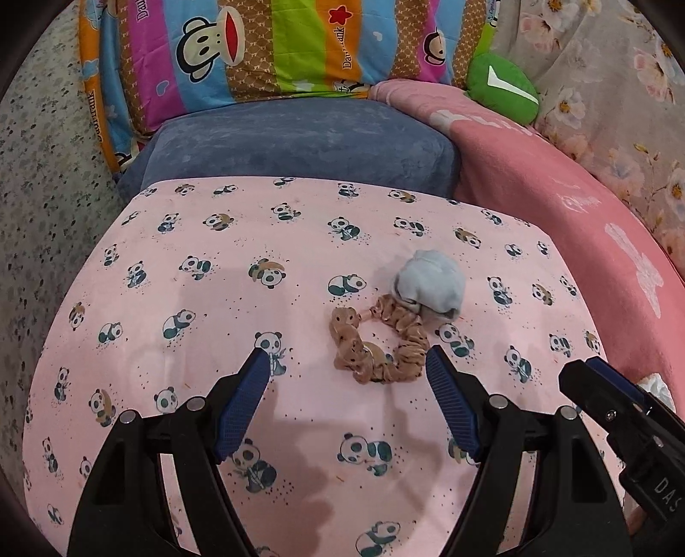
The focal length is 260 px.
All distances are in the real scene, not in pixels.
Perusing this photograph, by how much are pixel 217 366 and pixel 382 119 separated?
26.14 inches

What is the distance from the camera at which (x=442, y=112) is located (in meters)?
0.565

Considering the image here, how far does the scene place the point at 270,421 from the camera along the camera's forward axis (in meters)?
0.148

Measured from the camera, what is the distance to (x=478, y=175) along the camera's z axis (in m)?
0.524

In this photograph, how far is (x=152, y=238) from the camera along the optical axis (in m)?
0.237

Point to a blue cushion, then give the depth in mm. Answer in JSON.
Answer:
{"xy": [299, 141], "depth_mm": 426}

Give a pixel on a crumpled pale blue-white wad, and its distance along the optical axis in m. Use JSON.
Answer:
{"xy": [430, 285], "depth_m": 0.179}

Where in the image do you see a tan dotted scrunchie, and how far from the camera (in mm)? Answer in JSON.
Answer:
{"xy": [377, 347], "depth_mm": 190}

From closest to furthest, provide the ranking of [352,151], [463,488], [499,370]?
1. [463,488]
2. [499,370]
3. [352,151]

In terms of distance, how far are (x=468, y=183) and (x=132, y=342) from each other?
0.693m

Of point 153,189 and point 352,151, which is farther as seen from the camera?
point 352,151

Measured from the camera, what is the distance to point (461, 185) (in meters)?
0.599

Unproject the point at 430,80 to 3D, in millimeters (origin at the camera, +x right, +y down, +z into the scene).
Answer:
(305, -751, 743)

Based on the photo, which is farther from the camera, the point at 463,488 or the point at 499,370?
the point at 499,370

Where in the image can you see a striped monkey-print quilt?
[257,46]

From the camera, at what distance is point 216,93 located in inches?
19.91

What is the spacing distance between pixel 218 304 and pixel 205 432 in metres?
0.151

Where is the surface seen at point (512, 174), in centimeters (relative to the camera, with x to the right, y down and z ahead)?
(33.4, -21.7, 43.2)

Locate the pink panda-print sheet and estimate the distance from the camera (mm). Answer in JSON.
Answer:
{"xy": [214, 309], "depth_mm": 194}

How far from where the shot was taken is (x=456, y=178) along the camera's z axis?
1.984 feet

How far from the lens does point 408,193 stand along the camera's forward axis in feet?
1.090

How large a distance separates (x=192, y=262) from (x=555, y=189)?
59.0 cm

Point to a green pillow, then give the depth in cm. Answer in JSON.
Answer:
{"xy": [501, 88], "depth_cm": 71.1}
